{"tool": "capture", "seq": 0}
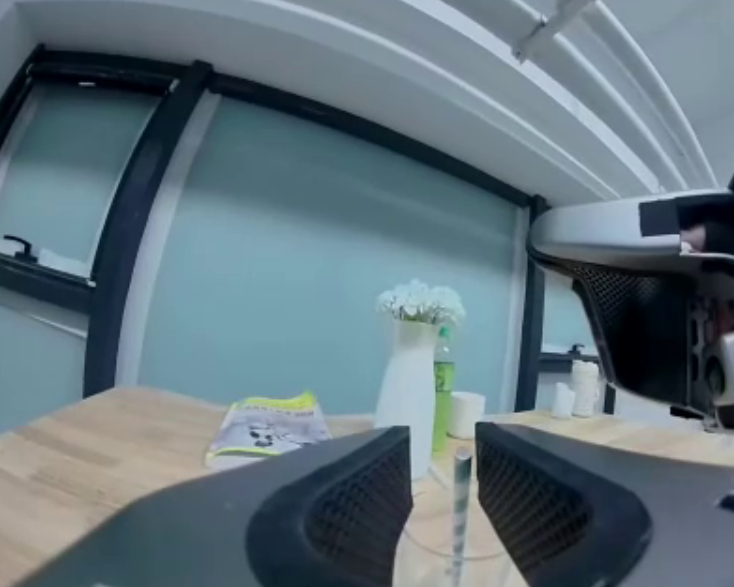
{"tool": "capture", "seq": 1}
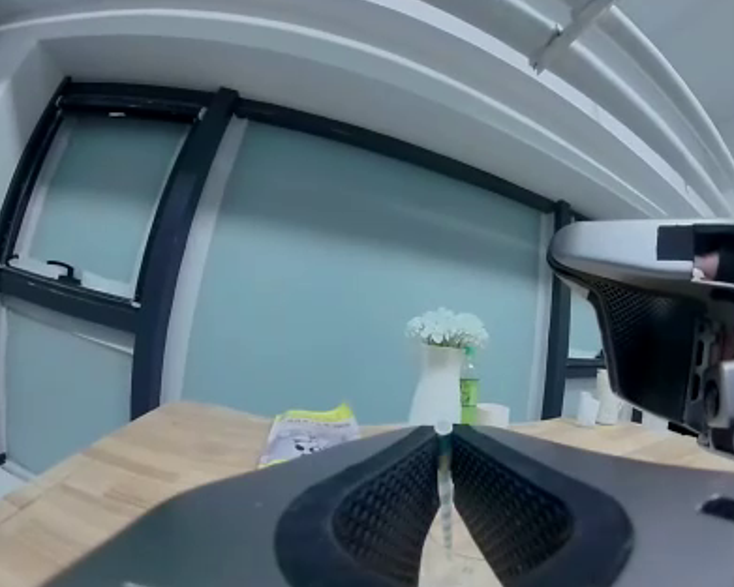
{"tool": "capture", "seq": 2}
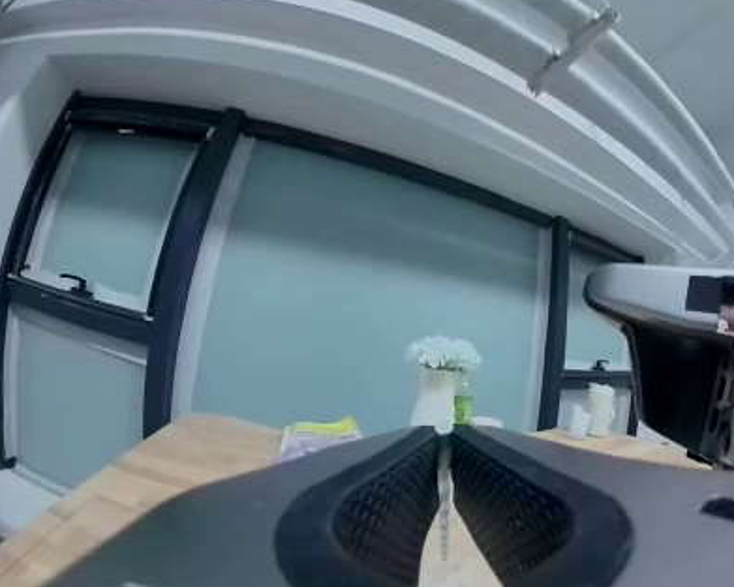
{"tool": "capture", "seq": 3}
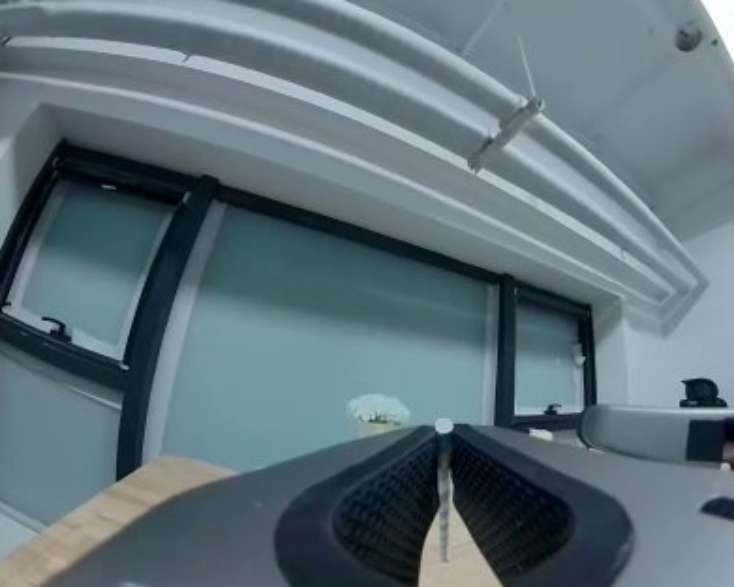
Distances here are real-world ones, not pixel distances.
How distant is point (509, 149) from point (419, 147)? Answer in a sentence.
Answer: The distance separating point (419, 147) and point (509, 149) is roughly 38.0 centimetres.
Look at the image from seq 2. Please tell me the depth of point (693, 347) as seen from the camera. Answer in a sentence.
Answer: Point (693, 347) lies at roughly 8.5 centimetres from the camera.
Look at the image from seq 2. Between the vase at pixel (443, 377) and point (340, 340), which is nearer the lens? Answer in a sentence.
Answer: In the depth comparison of point (340, 340) and the vase at pixel (443, 377), the closer one is the vase at pixel (443, 377).
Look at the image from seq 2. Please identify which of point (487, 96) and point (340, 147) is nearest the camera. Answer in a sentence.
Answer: Comparing point (487, 96) and point (340, 147), the smaller distance from the camera belongs to point (487, 96).
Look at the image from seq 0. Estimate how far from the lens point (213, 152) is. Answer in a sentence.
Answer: From where the picture was taken, point (213, 152) is about 94.5 centimetres away.
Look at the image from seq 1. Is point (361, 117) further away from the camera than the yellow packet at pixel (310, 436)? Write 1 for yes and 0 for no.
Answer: 1
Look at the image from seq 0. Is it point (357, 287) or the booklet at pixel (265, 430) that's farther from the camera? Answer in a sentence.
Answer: Comparing how far point (357, 287) and the booklet at pixel (265, 430) are from the camera, the farther is point (357, 287).
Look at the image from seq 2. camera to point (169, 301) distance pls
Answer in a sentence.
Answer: Point (169, 301) lies at roughly 90.3 centimetres from the camera.
